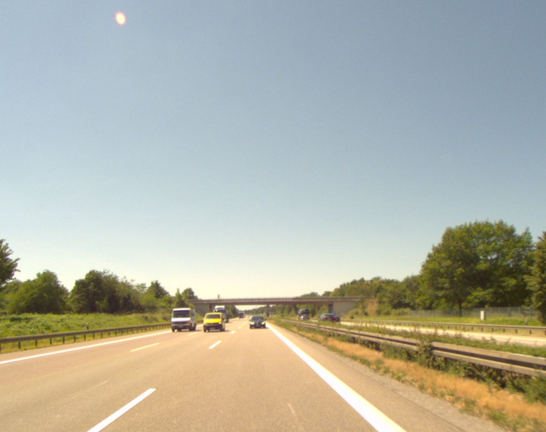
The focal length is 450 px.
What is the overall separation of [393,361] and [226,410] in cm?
703

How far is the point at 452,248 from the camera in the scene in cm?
8037

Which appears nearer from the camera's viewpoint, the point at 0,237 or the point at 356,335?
the point at 356,335

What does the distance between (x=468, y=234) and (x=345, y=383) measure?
7731cm

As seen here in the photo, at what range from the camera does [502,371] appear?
23.7 feet

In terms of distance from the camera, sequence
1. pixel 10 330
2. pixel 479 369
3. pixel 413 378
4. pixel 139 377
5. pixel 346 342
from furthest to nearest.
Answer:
pixel 10 330
pixel 346 342
pixel 139 377
pixel 413 378
pixel 479 369

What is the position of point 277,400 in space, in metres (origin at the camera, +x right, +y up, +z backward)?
(0.09, -3.47, -7.95)

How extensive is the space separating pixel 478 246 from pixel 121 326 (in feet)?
196

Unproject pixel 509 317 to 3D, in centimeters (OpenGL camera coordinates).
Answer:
(2856, -1245, -5393)

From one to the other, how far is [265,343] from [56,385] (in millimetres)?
14223

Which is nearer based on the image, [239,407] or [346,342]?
[239,407]

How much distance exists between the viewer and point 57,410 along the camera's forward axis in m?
7.62

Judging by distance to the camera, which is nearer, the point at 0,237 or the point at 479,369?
the point at 479,369

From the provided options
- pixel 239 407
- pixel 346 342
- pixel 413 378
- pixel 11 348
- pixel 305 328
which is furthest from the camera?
pixel 305 328

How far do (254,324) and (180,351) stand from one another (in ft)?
99.1

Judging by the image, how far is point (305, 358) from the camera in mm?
15181

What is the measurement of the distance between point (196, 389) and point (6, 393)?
4.44 m

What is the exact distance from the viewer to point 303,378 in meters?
10.5

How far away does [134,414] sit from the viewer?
7009mm

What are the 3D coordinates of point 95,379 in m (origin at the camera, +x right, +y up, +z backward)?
(-4.88, -4.44, -11.41)

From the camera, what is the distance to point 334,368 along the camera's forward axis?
1242 cm

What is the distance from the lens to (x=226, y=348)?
21004 mm

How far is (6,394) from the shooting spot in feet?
31.1
